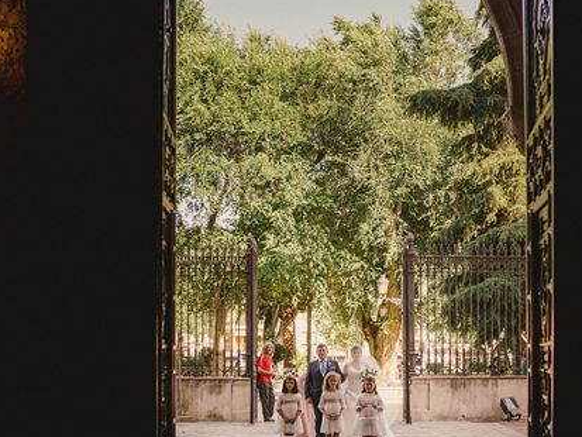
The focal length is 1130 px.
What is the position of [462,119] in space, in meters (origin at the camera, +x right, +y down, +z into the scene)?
(2.84, -1.64, 18.44)

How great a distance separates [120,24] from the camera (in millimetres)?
5781

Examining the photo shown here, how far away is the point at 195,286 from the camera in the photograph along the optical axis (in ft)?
54.8

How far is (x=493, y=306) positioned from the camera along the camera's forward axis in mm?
16503

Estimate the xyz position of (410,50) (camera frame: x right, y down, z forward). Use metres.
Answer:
(3.18, -4.47, 29.66)

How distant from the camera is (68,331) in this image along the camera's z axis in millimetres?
5598

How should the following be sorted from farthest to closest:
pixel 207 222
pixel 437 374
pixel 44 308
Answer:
pixel 207 222 → pixel 437 374 → pixel 44 308

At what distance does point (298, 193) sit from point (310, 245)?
1264 millimetres

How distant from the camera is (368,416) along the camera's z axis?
11.6 meters

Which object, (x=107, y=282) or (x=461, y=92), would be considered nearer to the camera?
(x=107, y=282)

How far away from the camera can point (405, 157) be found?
2767 centimetres

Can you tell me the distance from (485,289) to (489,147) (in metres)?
3.48

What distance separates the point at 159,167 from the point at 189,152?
66.8 feet

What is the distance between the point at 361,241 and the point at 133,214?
21829 mm

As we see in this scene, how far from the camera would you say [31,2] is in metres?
5.68

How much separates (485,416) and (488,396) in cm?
29

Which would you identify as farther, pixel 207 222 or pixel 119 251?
pixel 207 222

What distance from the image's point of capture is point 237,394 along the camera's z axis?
665 inches

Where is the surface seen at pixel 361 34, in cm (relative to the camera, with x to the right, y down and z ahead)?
(183, -480, 2918)

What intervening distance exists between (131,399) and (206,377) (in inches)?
450

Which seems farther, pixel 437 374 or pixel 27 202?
pixel 437 374

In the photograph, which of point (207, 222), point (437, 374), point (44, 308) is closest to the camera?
point (44, 308)

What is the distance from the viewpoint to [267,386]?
17783 millimetres
